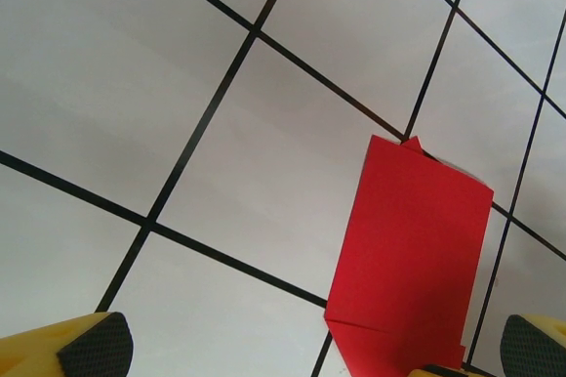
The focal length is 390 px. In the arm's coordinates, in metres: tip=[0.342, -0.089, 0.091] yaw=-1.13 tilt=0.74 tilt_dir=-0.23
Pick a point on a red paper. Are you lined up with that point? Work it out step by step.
Red paper: at (400, 295)
Where the gripper would land if lowered vertically: (220, 286)
Error right in the image ≈ 0.099 m
Error up in the image ≈ -0.011 m
Image right, in the arm's axes = (cos(yaw), sin(yaw)) = (cos(-1.13), sin(-1.13)) = (0.427, -0.904)
Image up, in the arm's axes = (-sin(yaw), cos(yaw)) = (0.904, 0.427)
Move = error right × image right + error up × image up = 0.099 × (0.427, -0.904) + (-0.011) × (0.904, 0.427) = (0.032, -0.094) m
Target = tip + move = (0.342, -0.089) + (0.032, -0.094) = (0.374, -0.183) m
Length of the move = √(0.032² + (-0.094)²) = 0.099 m
Lined up (within 0.02 m)? 0.099 ≥ 0.02, so no
